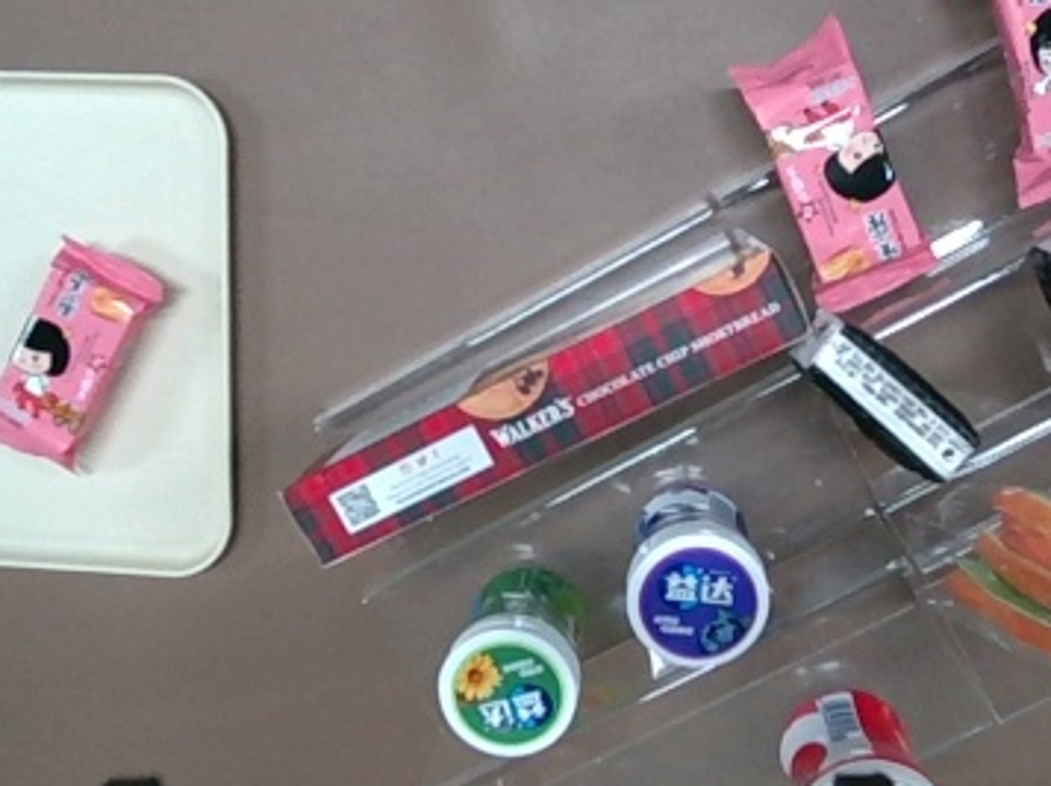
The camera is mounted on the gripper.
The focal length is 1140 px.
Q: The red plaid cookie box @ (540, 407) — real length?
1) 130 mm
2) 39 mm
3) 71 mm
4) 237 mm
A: 4) 237 mm
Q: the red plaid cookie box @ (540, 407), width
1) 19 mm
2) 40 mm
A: 2) 40 mm
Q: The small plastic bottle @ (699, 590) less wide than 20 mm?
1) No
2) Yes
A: 1) No
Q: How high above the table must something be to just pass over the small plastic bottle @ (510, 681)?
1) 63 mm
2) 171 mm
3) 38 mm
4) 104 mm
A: 2) 171 mm
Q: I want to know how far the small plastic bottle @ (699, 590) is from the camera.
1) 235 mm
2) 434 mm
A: 2) 434 mm
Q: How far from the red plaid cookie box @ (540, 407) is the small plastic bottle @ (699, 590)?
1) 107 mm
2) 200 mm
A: 1) 107 mm
